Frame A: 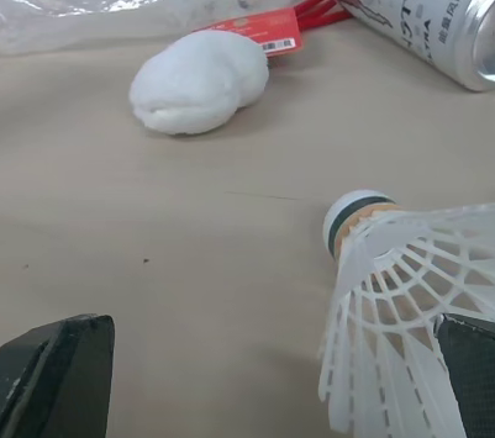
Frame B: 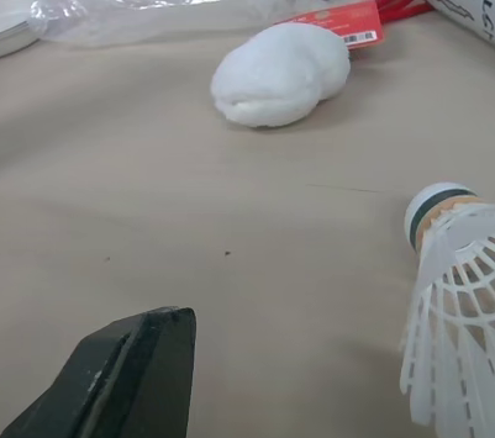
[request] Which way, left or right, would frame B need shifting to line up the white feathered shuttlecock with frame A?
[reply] left
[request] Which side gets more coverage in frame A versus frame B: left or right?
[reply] right
